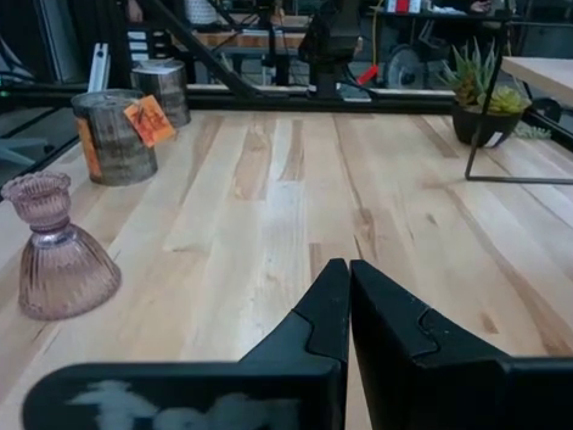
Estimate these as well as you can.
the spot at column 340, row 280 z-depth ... 9 cm
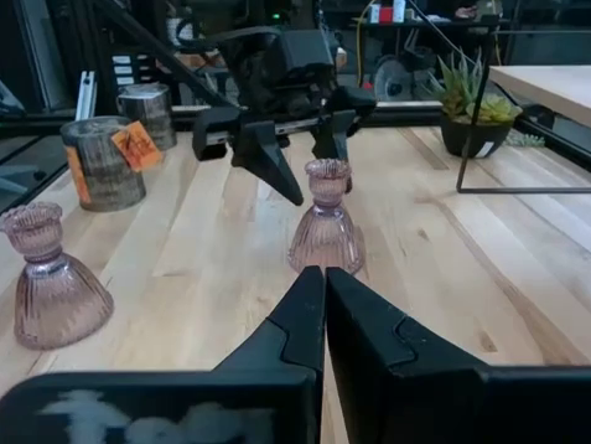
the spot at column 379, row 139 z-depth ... 67 cm
